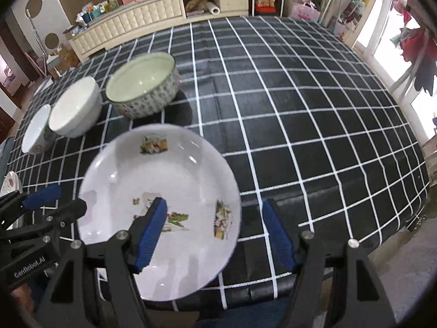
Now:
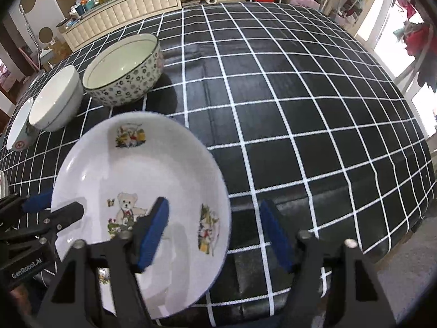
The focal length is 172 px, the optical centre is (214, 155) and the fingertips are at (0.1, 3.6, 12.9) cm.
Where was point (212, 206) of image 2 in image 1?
[226, 201]
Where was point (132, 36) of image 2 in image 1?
[150, 54]
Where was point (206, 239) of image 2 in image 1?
[221, 228]
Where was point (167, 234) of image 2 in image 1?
[186, 225]
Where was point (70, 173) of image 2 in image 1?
[96, 176]
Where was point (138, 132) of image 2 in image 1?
[161, 141]
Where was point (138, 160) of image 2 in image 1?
[161, 165]
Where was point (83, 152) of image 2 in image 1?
[109, 158]
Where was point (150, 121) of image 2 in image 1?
[172, 132]
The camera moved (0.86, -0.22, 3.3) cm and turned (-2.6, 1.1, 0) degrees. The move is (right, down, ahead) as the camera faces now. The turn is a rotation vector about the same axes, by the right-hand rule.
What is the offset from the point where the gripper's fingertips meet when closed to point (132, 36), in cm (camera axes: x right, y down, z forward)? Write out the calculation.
Same point in image 1: (150, 54)
Lens distortion: too large to triangulate
Estimated depth: about 17.0 cm
Right of the camera: about -10.9 cm
Down from the camera: about -15.8 cm
From the fingertips = (right, down, depth) - fingertips = (-10.9, -15.8, 17.0) - (0.1, 3.6, 12.9) = (-11.0, -19.4, 4.1) cm
Between the fingers? no
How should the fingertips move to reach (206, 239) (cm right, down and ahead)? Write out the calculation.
Same point in image 1: (221, 228)
Lens distortion: too large to triangulate
Estimated depth: about 11.0 cm
Right of the camera: about -0.5 cm
Down from the camera: about 5.9 cm
From the fingertips = (right, down, depth) - fingertips = (-0.5, 5.9, 11.0) - (0.1, 3.6, 12.9) = (-0.6, 2.3, -1.9) cm
Between the fingers? maybe
